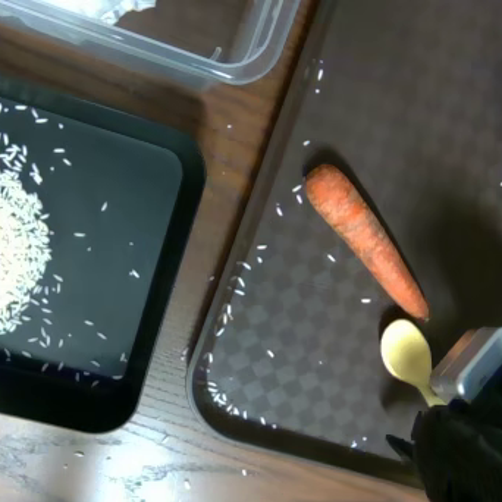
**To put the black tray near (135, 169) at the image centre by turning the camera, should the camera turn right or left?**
Left

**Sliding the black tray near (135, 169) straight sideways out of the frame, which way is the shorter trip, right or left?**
Left

